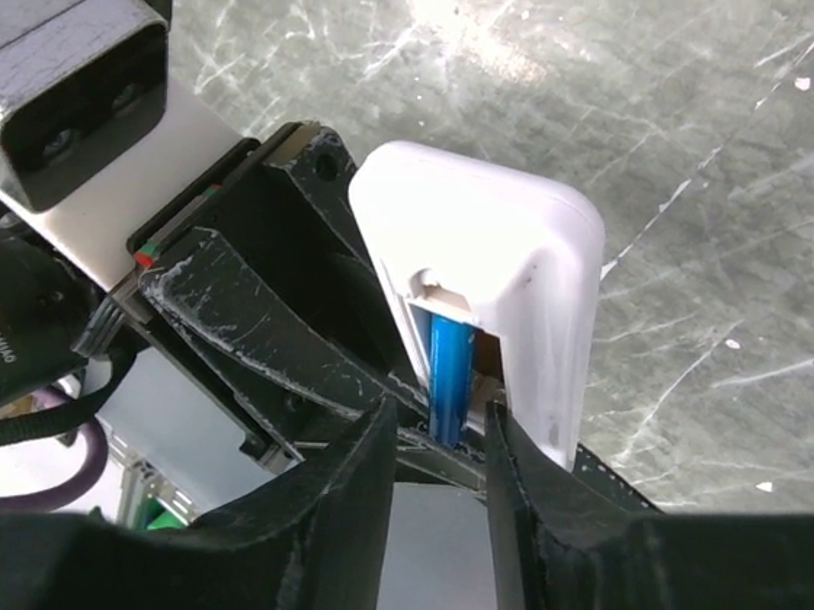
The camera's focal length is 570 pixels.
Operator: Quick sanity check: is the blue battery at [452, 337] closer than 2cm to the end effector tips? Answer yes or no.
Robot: no
